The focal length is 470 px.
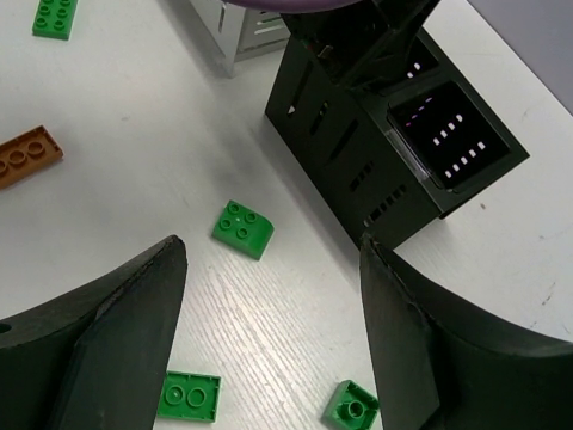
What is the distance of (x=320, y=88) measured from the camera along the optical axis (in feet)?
1.236

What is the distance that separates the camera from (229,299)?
1.299 feet

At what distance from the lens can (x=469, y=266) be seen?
0.465 metres

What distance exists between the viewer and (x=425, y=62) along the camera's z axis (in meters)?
0.391

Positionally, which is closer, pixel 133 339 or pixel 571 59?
pixel 133 339

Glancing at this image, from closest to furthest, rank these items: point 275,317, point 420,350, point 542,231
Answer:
point 420,350, point 275,317, point 542,231

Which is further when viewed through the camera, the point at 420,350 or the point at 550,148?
the point at 550,148

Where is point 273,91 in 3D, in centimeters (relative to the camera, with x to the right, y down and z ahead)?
(-1.2, -11.7, 44.0)

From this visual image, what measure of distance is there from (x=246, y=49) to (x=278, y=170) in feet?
0.440

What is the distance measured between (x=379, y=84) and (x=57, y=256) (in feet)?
0.949

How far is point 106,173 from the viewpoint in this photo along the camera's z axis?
412 mm

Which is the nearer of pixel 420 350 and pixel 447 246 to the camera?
pixel 420 350

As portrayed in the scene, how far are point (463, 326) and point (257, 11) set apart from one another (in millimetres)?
403

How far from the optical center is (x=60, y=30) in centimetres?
44.8

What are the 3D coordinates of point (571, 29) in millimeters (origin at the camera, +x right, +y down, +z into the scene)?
(343, -224, 545)

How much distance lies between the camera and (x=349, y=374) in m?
0.395

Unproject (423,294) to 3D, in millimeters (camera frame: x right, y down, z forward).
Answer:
(28, 16, 98)

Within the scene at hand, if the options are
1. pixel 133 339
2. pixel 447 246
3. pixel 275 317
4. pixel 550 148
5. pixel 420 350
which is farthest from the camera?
pixel 550 148

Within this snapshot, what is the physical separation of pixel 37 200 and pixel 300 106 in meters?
0.236

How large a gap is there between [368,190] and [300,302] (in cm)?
11.4

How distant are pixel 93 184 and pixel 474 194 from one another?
0.312 meters

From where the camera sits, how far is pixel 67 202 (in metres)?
0.394

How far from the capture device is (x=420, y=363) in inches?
3.29
